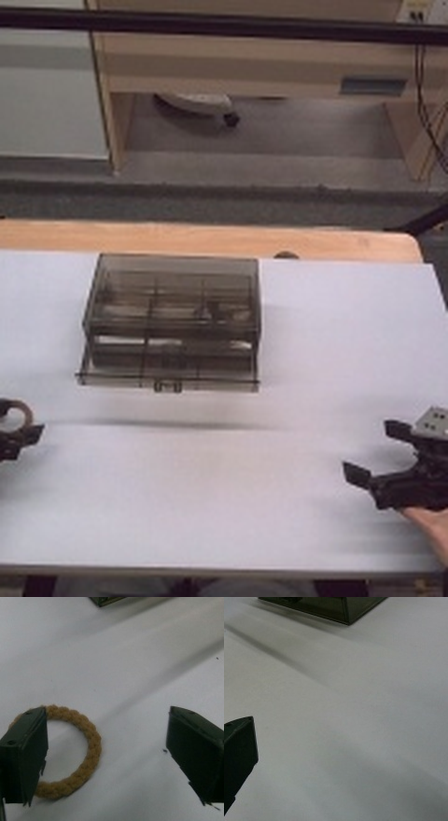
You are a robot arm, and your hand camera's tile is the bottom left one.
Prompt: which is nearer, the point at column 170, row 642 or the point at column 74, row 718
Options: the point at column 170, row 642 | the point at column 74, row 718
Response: the point at column 74, row 718

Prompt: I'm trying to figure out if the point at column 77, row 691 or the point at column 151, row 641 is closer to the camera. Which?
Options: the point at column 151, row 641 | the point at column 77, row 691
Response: the point at column 77, row 691

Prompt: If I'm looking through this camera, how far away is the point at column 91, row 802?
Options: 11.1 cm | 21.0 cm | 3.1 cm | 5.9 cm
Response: 11.1 cm

